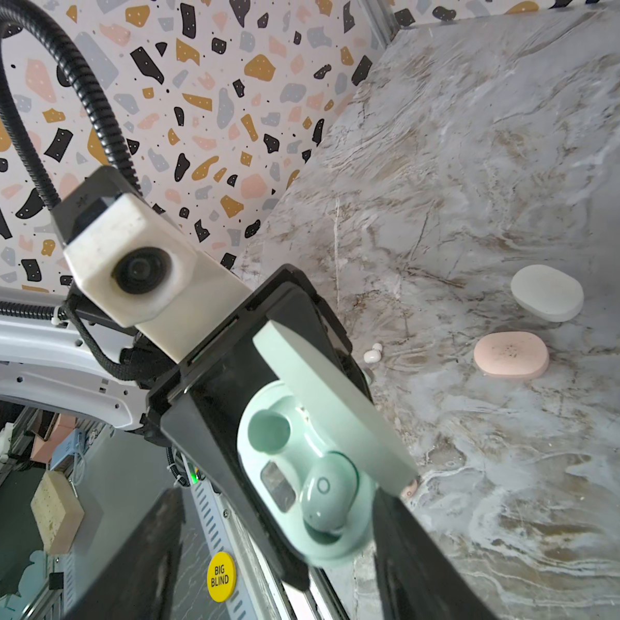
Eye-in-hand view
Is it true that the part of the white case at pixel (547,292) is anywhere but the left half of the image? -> yes
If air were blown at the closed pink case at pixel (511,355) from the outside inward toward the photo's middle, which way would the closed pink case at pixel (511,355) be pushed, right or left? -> left
